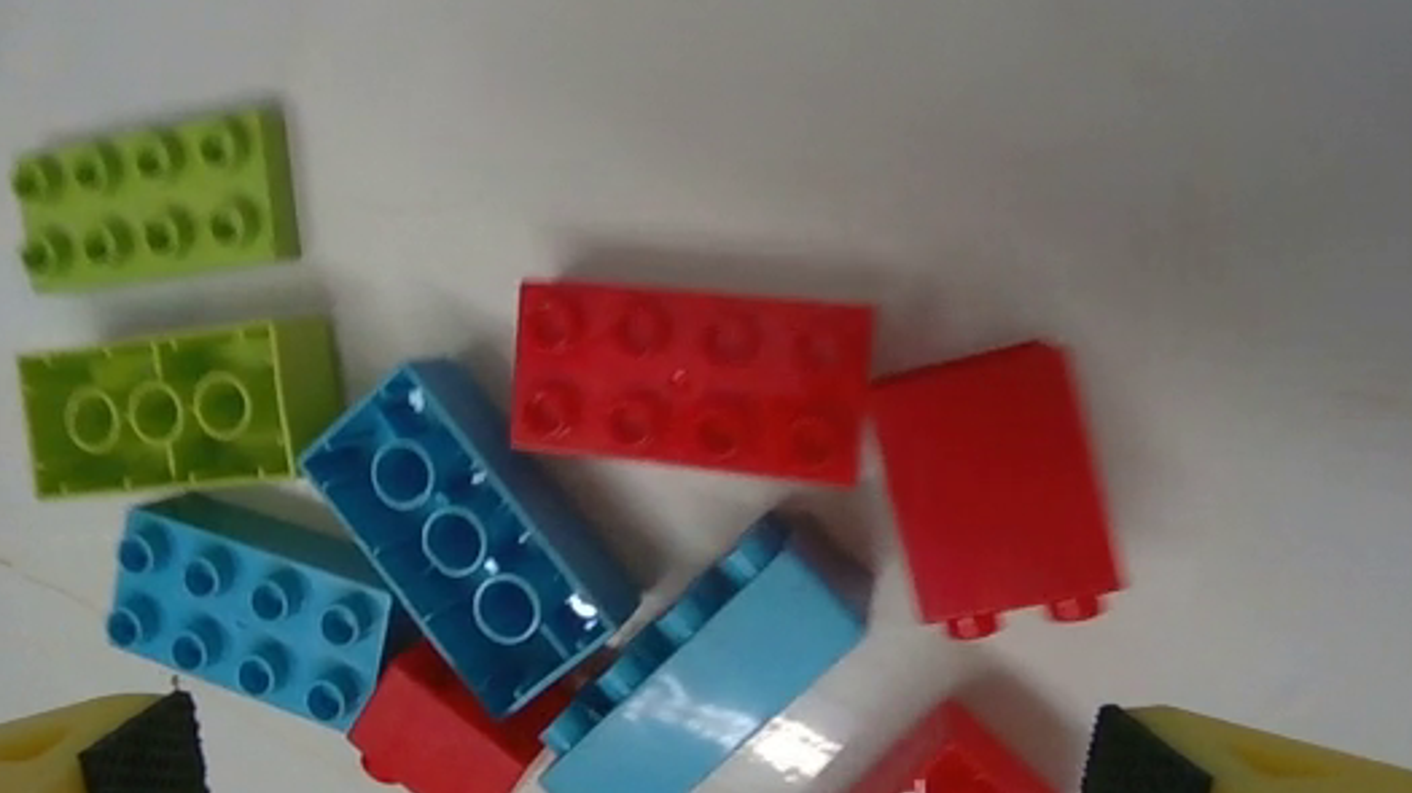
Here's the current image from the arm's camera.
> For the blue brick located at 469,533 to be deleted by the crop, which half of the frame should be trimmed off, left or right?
Left
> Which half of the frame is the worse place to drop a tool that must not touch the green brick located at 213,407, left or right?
Left
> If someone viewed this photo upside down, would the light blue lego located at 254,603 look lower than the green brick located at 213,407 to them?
No
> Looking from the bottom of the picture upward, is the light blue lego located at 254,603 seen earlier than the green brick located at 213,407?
Yes
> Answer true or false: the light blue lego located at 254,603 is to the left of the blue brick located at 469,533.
True
